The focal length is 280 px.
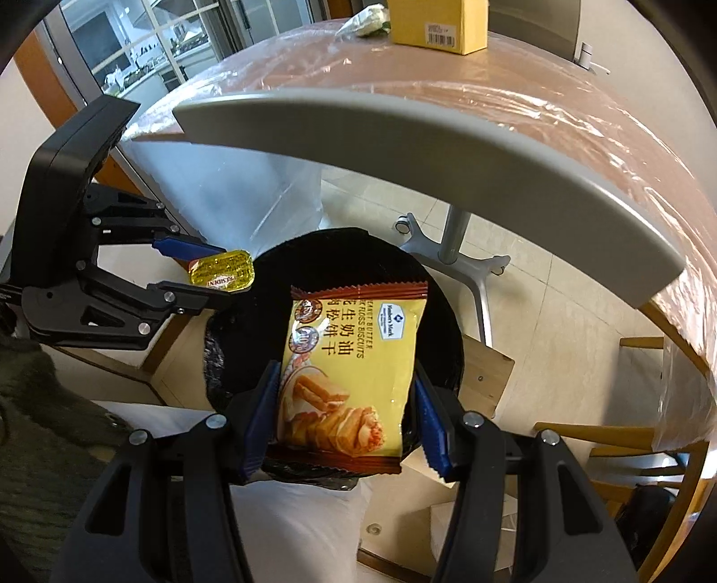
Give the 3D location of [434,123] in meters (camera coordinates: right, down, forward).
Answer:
(0.029, -0.059, 0.073)

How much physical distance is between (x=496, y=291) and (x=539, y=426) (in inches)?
20.32

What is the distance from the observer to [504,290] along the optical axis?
2.961ft

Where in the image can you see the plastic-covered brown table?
(516,89)

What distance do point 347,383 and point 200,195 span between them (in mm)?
418

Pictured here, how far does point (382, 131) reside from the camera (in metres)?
0.09

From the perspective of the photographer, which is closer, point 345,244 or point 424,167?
point 424,167

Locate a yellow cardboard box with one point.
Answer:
(442,19)

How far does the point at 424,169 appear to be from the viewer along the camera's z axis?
0.09m

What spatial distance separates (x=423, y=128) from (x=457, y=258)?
74.8cm

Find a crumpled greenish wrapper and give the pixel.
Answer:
(368, 19)

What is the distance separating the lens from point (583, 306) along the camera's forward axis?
32.39 inches

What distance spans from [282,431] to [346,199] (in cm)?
118.3

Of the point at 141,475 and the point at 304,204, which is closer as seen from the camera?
the point at 141,475

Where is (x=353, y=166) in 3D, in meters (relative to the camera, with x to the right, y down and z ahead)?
(0.003, -0.060, 0.111)

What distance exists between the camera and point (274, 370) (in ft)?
0.35

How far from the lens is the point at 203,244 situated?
17.9 cm

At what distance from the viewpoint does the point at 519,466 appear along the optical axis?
0.198 ft

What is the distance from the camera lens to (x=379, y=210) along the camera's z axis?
1.11 m

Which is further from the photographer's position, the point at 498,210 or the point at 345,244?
the point at 345,244
